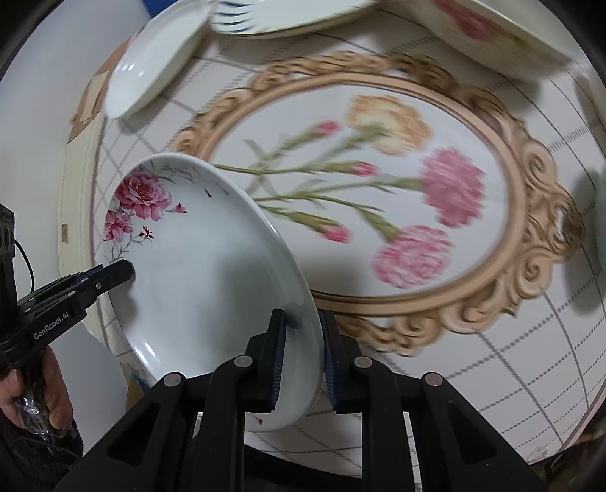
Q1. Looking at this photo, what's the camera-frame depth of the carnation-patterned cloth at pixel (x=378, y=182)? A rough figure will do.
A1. 114 millimetres, roughly.

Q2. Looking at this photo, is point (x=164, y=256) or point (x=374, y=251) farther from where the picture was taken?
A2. Point (x=164, y=256) is farther.

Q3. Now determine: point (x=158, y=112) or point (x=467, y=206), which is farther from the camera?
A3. Point (x=158, y=112), it's more distant.

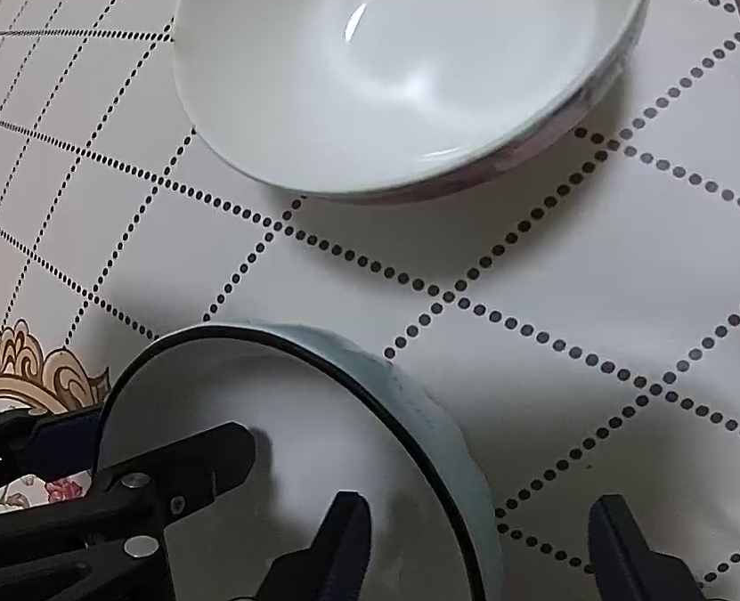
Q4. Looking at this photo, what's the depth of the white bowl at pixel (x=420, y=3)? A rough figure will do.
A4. 160 millimetres, roughly.

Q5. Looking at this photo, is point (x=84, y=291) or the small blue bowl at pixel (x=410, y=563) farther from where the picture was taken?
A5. Point (x=84, y=291) is farther.

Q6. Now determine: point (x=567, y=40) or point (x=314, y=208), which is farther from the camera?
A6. Point (x=314, y=208), it's more distant.

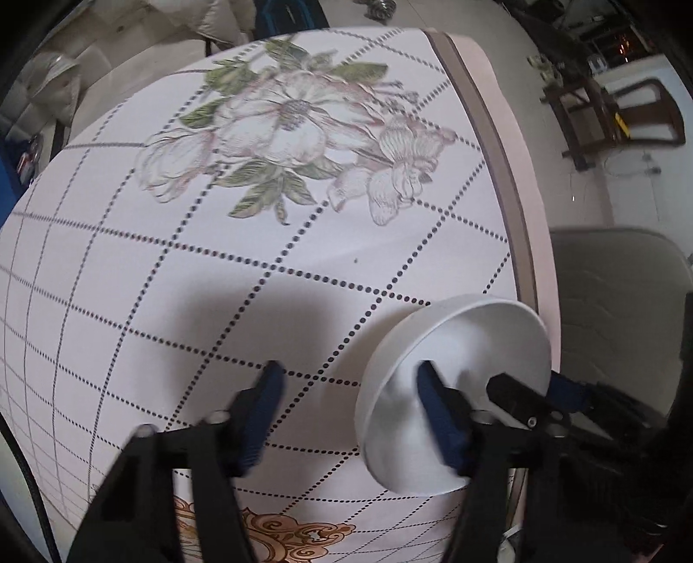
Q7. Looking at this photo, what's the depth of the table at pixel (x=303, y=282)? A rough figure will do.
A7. 142 millimetres, roughly.

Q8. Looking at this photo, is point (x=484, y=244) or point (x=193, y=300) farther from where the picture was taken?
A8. Point (x=484, y=244) is farther.

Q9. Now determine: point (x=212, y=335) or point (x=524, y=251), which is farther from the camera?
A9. Point (x=524, y=251), it's more distant.

